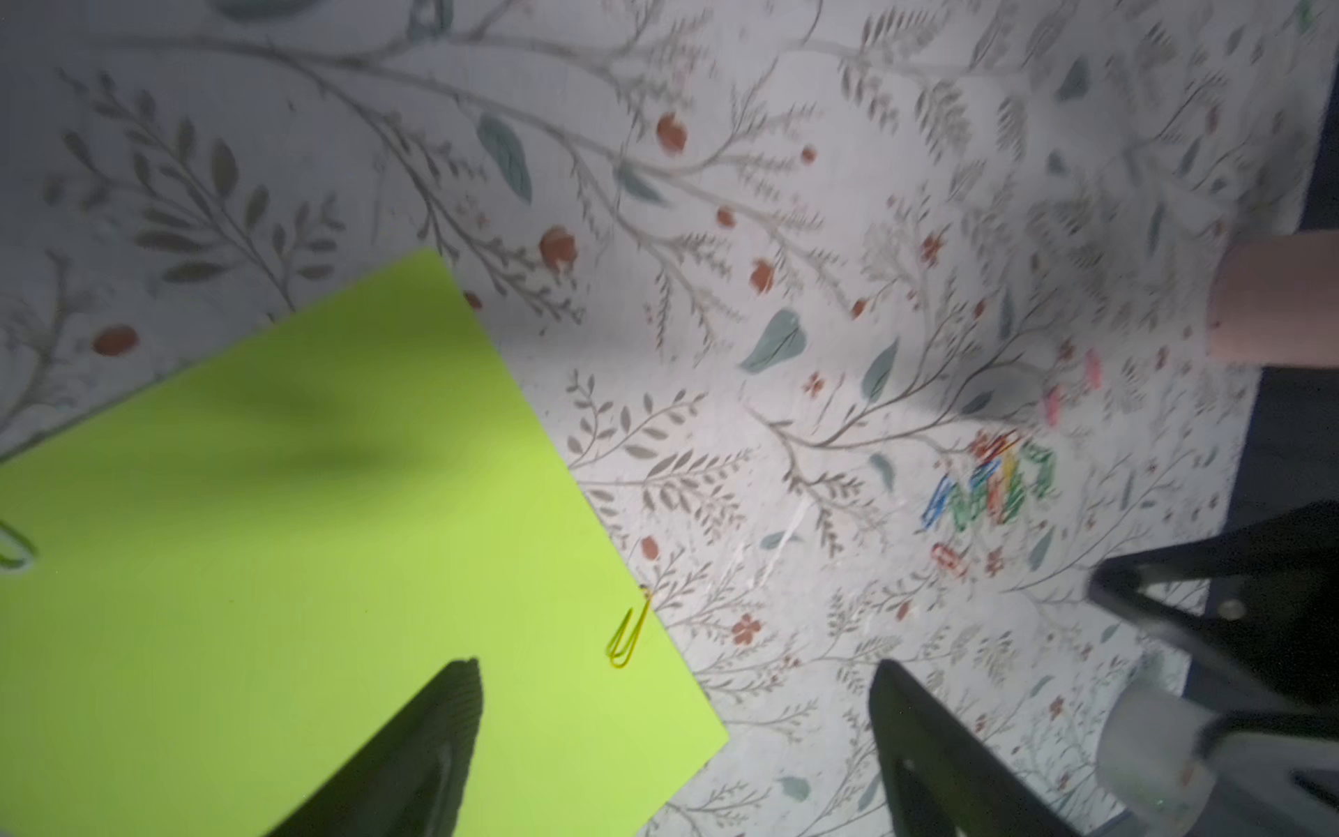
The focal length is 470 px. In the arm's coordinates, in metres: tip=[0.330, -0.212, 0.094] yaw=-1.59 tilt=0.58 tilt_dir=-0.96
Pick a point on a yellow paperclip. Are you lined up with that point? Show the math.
Yellow paperclip: at (630, 637)
Spot straight below the gripper: (567, 546)
Offset right in the picture ≈ 0.022 m
Offset up in the picture ≈ -0.039 m
Picture right, in the arm's axes = (cos(yaw), sin(yaw)) = (cos(-1.59), sin(-1.59)) = (-0.019, -1.000)
Picture up, in the arm's axes = (-sin(yaw), cos(yaw)) = (1.000, -0.019)
Move = offset right * picture right + offset up * picture up = 0.022 * (-0.019, -1.000) + (-0.039) * (1.000, -0.019) = (-0.039, -0.021) m
New position = tip + move = (0.330, -0.212) + (-0.039, -0.021) = (0.291, -0.233) m
Length of the move = sqrt((-0.039)^2 + (-0.021)^2) = 0.044 m
Lined up (within 0.02 m)? 0.044 >= 0.02, so no
